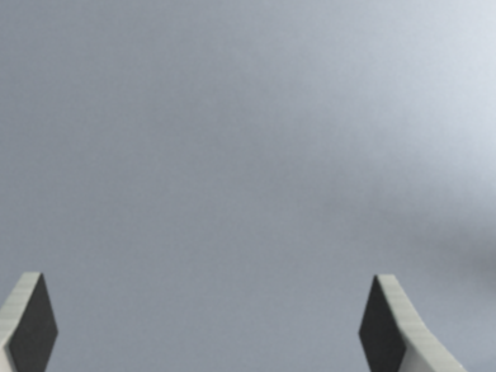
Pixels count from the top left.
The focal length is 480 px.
how much further does the gripper need to advance to be level with the spot at <425, 102>
Answer:
21.1 centimetres
I need to center on the spot at <410, 28>. Shift left or right?
Answer:
Right
Left or right: where is the spot at <41, 0> relative to the jaws?
Answer:
Left
So how far away from us is the spot at <410, 28> in this picture?
Answer:
28.8 centimetres
Distance from the jaw tips to the spot at <41, 0> along the approach axis?
Answer:
21.6 centimetres
Sideways, where's the spot at <425, 102> compared to the fingertips?
Answer:
Right 14.1 centimetres
